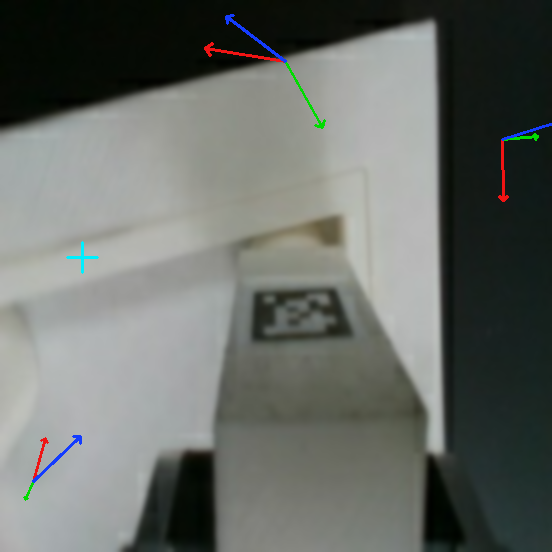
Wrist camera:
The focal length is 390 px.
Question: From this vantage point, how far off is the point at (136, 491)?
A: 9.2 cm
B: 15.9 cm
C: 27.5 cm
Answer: B: 15.9 cm

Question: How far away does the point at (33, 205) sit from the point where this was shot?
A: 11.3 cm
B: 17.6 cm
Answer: A: 11.3 cm

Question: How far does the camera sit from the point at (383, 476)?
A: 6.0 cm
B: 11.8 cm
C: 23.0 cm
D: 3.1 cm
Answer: A: 6.0 cm

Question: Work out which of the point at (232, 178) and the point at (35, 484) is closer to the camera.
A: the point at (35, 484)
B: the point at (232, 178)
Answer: B: the point at (232, 178)

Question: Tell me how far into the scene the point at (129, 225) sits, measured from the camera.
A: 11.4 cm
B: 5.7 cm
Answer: A: 11.4 cm

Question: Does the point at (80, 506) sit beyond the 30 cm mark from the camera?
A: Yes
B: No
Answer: B: No

